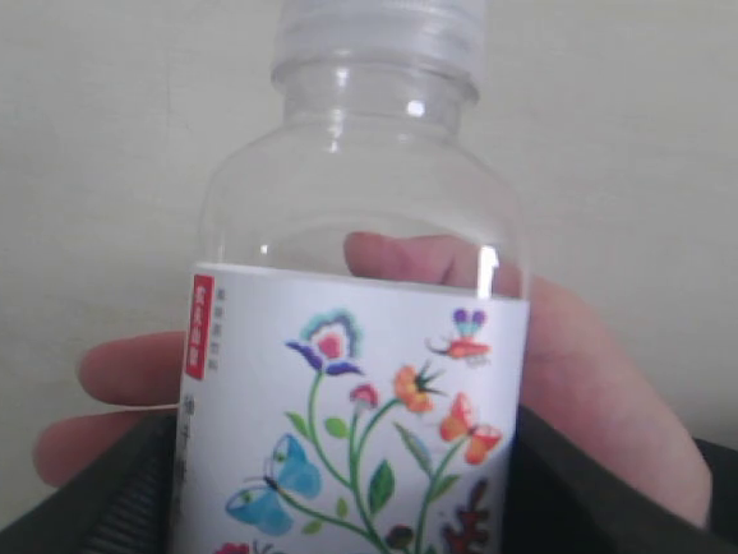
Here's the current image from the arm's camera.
From the viewpoint of this photo, the label at (x=355, y=423) is 8.5 centimetres away.
In the left-right direction, the label at (x=355, y=423) is displaced from the claw by 0.2 centimetres to the right.
As shown by the wrist cam, the gripper reaches the label at (x=355, y=423) in aim by moving up.
